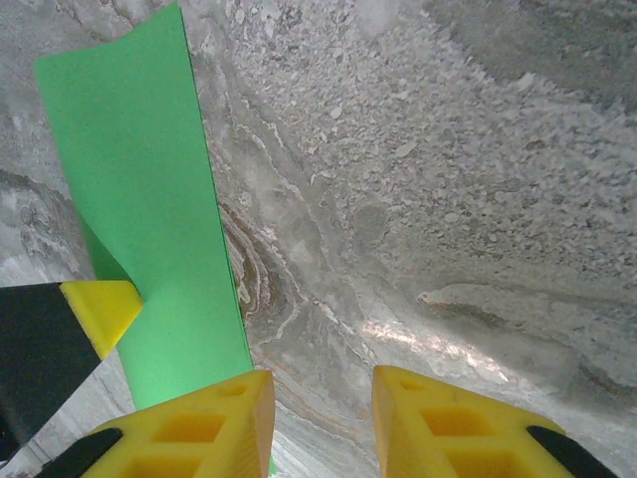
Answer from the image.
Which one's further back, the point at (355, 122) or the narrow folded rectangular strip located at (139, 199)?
It would be the narrow folded rectangular strip located at (139, 199).
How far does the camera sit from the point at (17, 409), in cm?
13.6 centimeters.
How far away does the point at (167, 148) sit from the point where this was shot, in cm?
It's roughly 15.6 centimeters from the lens.
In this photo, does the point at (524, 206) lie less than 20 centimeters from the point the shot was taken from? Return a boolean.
true
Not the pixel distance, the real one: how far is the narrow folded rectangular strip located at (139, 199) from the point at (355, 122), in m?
Around 0.117 meters, point to point.
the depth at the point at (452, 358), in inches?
That's 4.1 inches.
